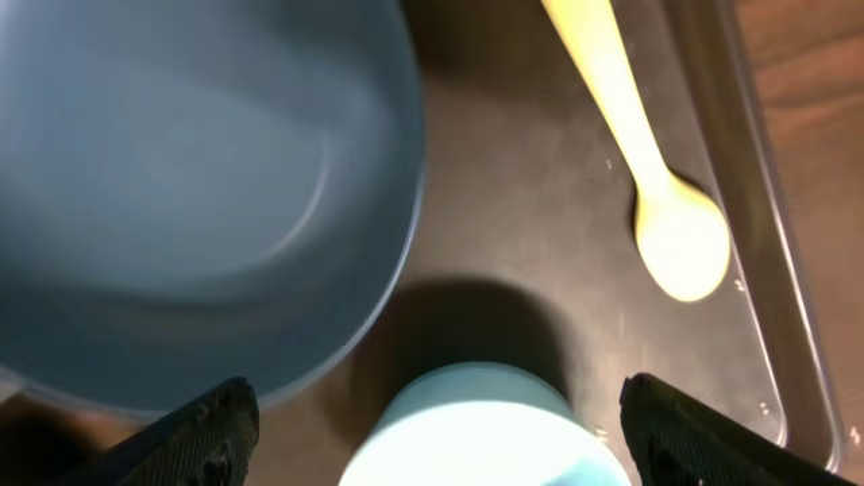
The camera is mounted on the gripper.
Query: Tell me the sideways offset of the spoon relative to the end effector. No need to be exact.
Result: 4in to the right
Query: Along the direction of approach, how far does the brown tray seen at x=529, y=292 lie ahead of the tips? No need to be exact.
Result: About 4in
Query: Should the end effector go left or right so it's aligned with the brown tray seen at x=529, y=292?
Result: Right
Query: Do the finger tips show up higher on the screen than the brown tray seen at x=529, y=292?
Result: No
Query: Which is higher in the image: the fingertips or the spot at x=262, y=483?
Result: The fingertips
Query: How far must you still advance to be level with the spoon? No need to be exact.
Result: About 4in
